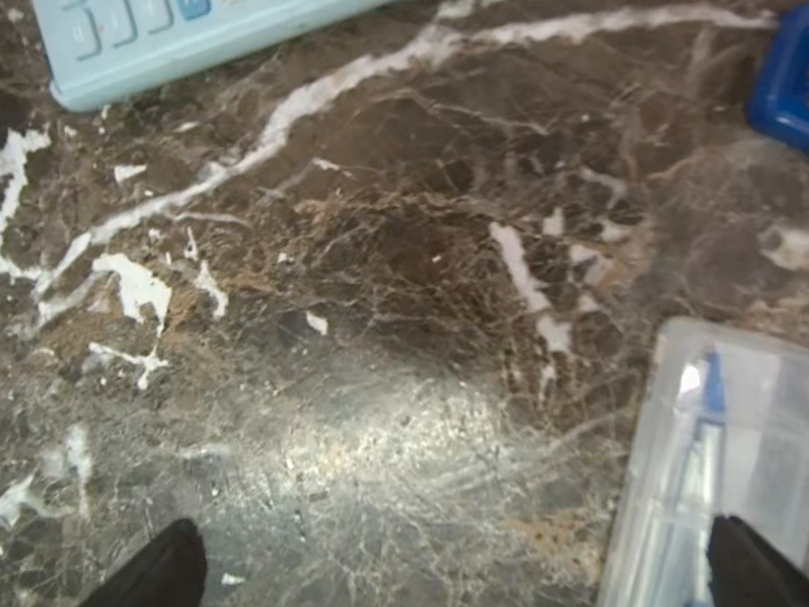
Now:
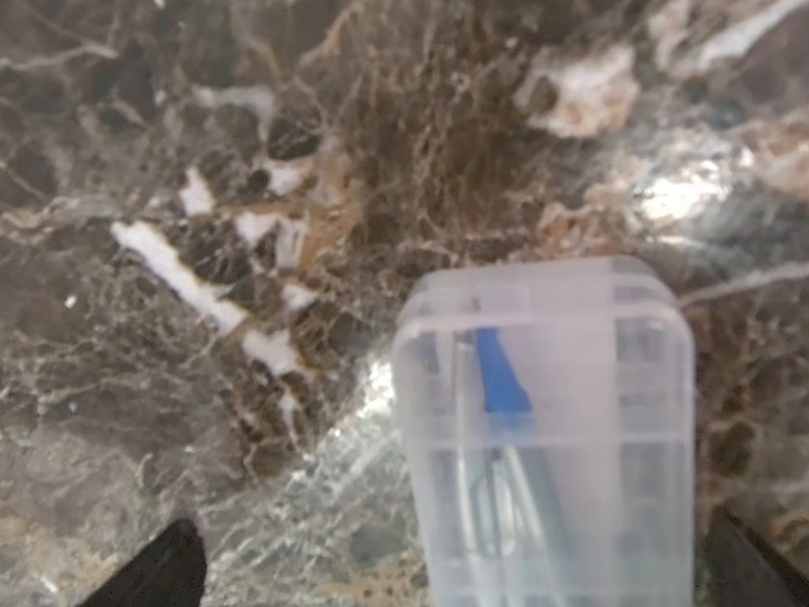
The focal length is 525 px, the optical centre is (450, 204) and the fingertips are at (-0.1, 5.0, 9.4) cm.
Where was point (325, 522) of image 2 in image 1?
[533, 468]
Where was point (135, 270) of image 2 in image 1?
[491, 254]
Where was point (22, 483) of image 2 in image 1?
[321, 372]
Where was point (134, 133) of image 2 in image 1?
[533, 177]
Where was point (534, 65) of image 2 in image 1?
[774, 223]
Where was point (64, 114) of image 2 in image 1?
[497, 152]
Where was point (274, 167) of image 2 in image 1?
[608, 224]
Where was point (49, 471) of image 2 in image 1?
[348, 369]
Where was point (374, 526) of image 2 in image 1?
[567, 481]
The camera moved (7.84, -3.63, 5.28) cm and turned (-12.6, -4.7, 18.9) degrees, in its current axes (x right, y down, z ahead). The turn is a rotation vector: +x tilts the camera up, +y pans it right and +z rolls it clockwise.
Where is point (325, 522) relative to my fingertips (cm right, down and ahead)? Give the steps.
Same point in image 1: (533, 468)
Lens distortion: small
With the camera's turn undone = (533, 468) rotated by (12.6, 4.7, -18.9) degrees = (629, 297)
Parallax in x = 629 - 325 = 304 px
Pixels from centre = 629 - 450 = 179 px
Depth = (focal length * move right - pixels from centre * move ahead) / parallax = (525 * 7.84 - 179 * 5.28) / 304 = (4116 - 945.12) / 304 = 3170.88 / 304 = 10.4 cm
Right of the camera ~ -2.5 cm
Down from the camera ~ 5.9 cm
Offset = (right, down, depth) - fingertips = (-2.5, 5.9, 10.4) - (-0.1, 5.0, 9.4) = (-2.4, 0.9, 1.0) cm
Between the fingers? maybe
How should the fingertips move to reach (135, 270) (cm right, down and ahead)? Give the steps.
Same point in image 1: (491, 254)
Lens distortion: small
With the camera's turn undone = (491, 254) rotated by (12.6, 4.7, -18.9) degrees = (530, 117)
Parallax in x = 530 - 135 = 395 px
Pixels from centre = 530 - 450 = 80 px
Depth = (focal length * move right - pixels from centre * move ahead) / parallax = (525 * 7.84 - 80 * 5.28) / 395 = (4116 - 422.4) / 395 = 3693.6 / 395 = 9.4 cm
Right of the camera = (x - centre x) * depth / focal length = (135 - 450) * 9.4 / 525 = -5.6 cm
Down from the camera = (y - centre y) * depth / focal length = (270 - 204) * 9.4 / 525 = 1.2 cm
Offset = (right, down, depth) - fingertips = (-5.6, 1.2, 9.4) - (-0.1, 5.0, 9.4) = (-5.5, -3.8, 0.0) cm
Between the fingers? no
